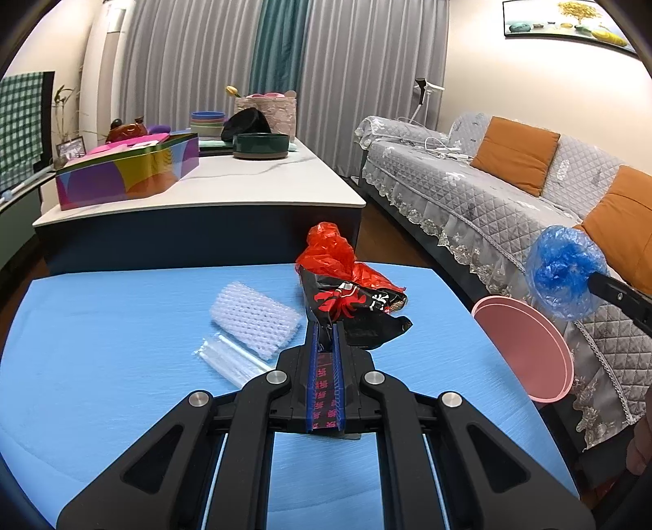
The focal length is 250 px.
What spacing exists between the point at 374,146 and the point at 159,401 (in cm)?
163.0

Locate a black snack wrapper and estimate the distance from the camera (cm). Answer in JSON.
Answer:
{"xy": [359, 304], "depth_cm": 13.1}

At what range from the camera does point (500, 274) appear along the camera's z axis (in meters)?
0.609

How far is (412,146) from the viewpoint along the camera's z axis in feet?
5.007

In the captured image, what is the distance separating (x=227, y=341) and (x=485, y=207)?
78.2 centimetres

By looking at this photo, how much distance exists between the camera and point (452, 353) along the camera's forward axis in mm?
252

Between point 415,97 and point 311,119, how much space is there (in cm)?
97.1

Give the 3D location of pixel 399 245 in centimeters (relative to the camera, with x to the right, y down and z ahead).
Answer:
(34.8, -9.8, 116.1)

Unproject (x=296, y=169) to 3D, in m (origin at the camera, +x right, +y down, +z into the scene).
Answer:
(-0.059, -0.190, 0.469)

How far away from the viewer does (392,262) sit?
3.358 feet

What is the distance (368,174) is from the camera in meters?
1.526

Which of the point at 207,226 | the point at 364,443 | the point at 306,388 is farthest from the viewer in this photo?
the point at 207,226

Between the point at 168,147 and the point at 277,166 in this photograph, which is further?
the point at 277,166

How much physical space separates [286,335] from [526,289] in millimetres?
635

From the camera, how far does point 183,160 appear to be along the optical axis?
37.3 cm

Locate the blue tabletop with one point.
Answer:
(102, 347)

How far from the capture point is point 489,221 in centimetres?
65.0

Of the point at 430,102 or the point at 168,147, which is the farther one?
the point at 430,102

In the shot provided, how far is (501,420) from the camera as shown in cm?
17.3
